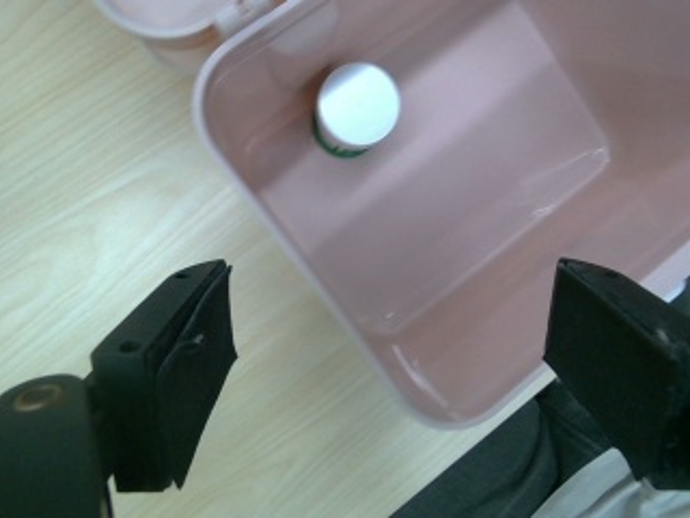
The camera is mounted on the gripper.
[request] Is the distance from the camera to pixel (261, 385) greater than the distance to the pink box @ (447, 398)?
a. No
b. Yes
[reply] b
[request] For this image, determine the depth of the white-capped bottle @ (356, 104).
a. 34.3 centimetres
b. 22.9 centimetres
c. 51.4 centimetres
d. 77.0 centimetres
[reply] b
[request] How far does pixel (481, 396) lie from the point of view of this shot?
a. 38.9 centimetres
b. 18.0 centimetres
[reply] b
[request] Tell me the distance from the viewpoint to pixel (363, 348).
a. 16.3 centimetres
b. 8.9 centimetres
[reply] a
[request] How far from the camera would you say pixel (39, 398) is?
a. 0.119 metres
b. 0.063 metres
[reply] b
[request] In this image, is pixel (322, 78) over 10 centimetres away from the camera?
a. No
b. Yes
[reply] b
